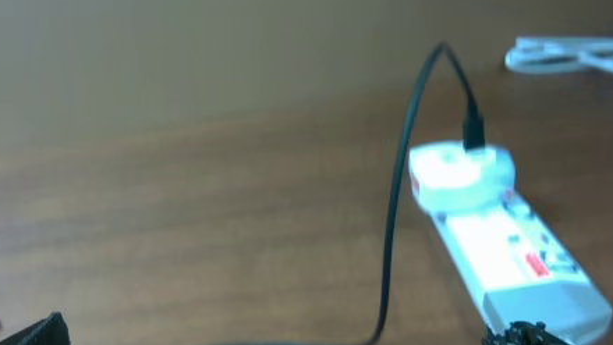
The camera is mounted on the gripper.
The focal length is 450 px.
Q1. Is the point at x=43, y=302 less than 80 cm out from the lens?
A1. Yes

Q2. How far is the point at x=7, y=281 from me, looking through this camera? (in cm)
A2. 37.0 cm

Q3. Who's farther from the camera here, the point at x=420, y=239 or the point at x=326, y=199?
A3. The point at x=326, y=199

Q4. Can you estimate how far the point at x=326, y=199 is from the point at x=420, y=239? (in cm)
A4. 9.5 cm

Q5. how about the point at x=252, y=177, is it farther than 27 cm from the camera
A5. Yes

